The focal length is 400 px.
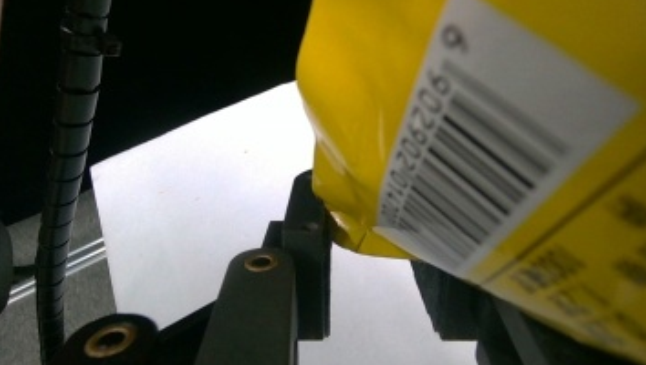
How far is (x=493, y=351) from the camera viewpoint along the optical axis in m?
0.075

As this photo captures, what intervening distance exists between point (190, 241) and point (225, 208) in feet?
0.106

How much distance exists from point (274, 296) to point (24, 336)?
48.86 inches

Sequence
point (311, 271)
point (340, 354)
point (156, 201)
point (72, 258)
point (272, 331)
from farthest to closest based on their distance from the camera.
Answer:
point (72, 258) > point (156, 201) > point (340, 354) > point (311, 271) > point (272, 331)

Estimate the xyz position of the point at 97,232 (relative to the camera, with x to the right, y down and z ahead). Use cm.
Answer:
(-66.2, 14.8, 119.0)

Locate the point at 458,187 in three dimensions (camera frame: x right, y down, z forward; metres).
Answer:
(0.023, 0.001, 0.068)

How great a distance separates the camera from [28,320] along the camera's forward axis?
103.7 cm

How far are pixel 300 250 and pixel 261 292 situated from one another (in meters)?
0.017

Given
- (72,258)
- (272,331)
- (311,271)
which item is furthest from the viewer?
(72,258)

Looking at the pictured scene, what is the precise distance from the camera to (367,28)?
0.069 m

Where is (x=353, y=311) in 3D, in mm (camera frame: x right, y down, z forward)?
(17, 71, 219)

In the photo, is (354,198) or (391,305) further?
(391,305)

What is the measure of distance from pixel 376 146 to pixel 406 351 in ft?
0.514

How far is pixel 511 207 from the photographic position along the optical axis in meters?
0.062

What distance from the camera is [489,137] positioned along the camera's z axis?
0.167 feet

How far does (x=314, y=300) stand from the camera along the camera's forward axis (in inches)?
3.33

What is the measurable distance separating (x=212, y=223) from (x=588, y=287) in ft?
0.809

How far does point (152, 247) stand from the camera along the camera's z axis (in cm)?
27.0

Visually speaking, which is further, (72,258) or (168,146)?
(72,258)

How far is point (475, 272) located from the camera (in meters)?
0.072

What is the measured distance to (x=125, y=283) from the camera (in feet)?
0.833

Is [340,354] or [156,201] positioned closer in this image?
[340,354]
